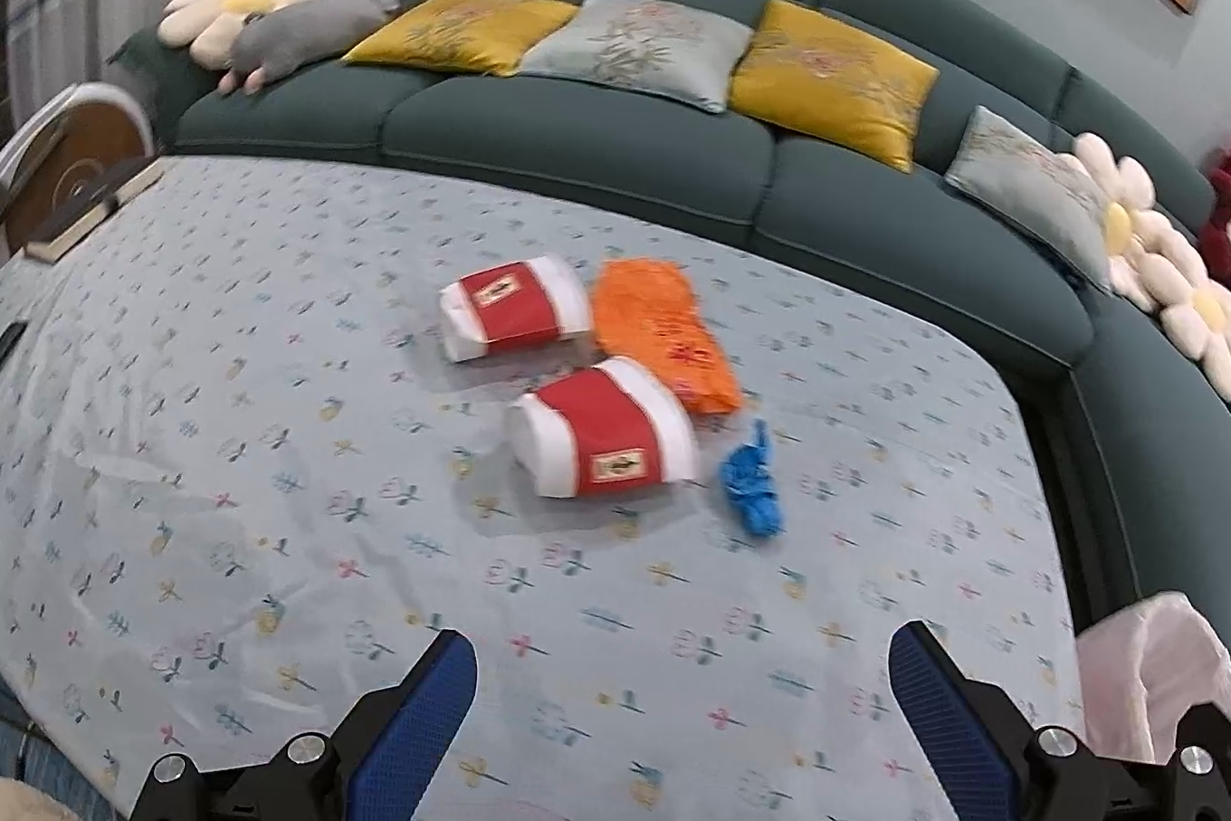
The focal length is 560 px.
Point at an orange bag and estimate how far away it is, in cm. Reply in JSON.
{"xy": [643, 302], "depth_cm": 37.7}
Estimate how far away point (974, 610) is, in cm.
31.5
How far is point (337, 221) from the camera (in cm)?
41.1
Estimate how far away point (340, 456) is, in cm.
27.6
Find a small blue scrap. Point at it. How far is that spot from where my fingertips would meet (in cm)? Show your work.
Where the fingertips would meet: pixel (677, 616), depth ≈ 13.1 cm
Small blue scrap: pixel (749, 486), depth ≈ 31.4 cm
Ahead = object depth - fingertip depth = 31.4 - 13.1 = 18.3 cm
Right of the fingertips ≈ 4.0 cm
Down from the fingertips ≈ -2.6 cm
Straight-line distance = sqrt(ahead^2 + right^2 + down^2) = sqrt(18.3^2 + 4.0^2 + (-2.6)^2) = 18.9 cm
